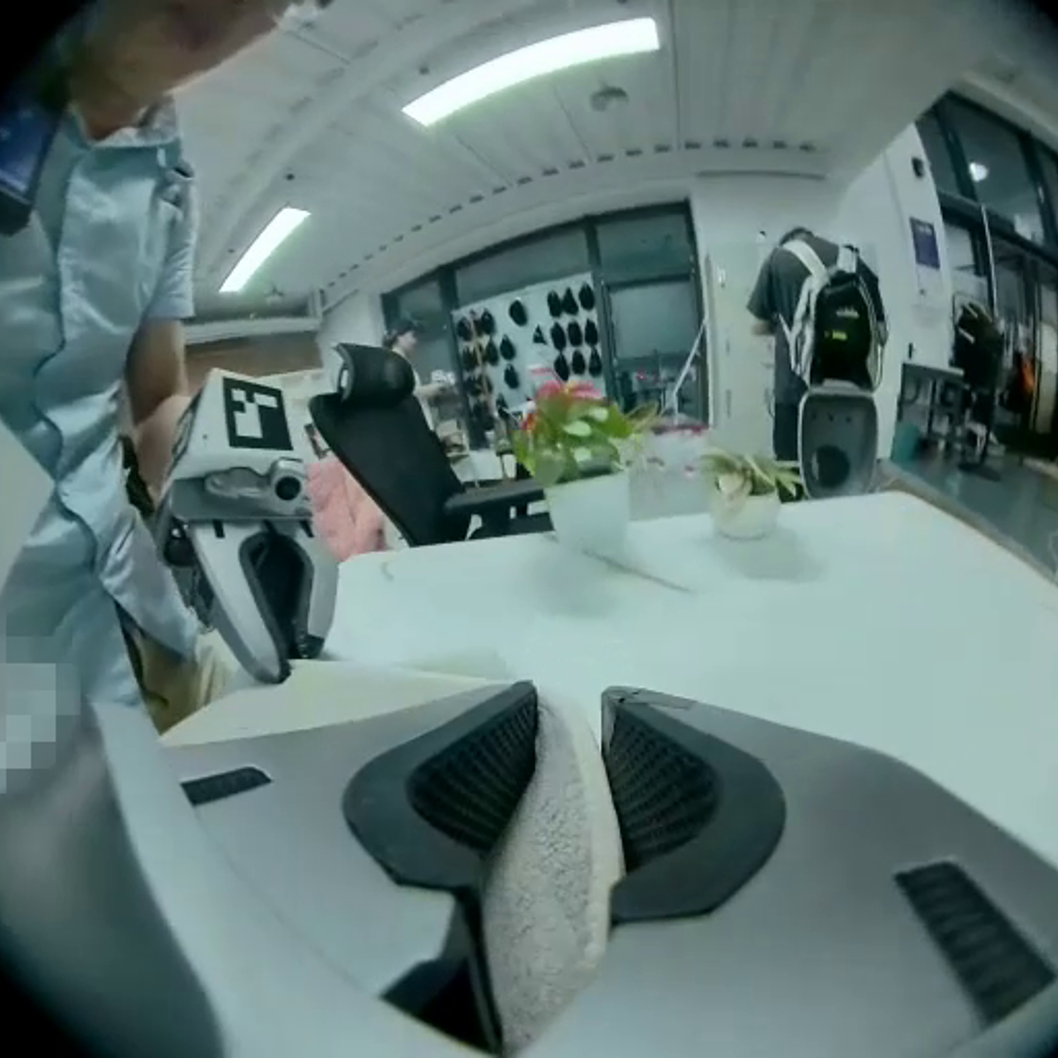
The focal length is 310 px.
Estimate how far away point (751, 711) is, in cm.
12.1
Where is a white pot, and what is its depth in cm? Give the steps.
Location: (589, 513)
Endpoints: (555, 525), (628, 510)
Span in pixels = √((628 - 555)² + (525 - 510)²) = 75 px
Physical span ≈ 6.2 cm
Distance = focal length × physical span / span in pixels = 310 × 6.2 / 75 = 25.6 cm
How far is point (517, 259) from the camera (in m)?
2.560
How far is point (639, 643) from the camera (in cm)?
17.3
